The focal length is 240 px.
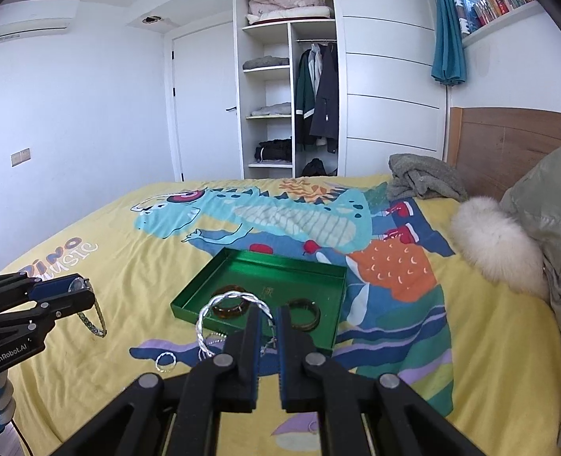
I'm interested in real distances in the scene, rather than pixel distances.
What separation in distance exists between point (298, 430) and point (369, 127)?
1598 millimetres

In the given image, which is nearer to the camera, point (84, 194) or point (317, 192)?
point (317, 192)

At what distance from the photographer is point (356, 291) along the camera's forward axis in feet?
1.472

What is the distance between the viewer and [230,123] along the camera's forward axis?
7.273ft

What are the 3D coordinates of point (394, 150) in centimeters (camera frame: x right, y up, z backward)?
(75.3, 52.0, -142.3)

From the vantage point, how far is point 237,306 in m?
0.430

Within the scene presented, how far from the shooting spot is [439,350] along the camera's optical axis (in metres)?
0.263

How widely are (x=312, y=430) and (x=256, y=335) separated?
0.258 m

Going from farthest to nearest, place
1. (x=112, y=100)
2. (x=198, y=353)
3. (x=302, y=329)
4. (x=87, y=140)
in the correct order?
1. (x=112, y=100)
2. (x=87, y=140)
3. (x=302, y=329)
4. (x=198, y=353)

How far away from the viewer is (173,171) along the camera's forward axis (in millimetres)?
2625

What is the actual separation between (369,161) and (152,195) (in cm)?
135.1

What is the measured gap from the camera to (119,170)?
1888 mm

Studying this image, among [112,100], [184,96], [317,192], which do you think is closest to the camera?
[317,192]

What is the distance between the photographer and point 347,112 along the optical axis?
4.630 feet

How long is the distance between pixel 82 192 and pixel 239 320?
6.567ft

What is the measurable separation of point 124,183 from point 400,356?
2.470 metres

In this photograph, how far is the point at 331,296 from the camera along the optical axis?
468mm

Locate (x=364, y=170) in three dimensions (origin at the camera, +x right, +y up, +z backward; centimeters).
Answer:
(56.6, 39.4, -154.2)

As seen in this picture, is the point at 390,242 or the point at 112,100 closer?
the point at 390,242

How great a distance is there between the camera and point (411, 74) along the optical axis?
1.161 meters

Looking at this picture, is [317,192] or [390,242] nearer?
[390,242]

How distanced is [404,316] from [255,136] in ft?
6.035

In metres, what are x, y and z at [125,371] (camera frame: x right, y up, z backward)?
(-0.260, -0.236, -0.291)
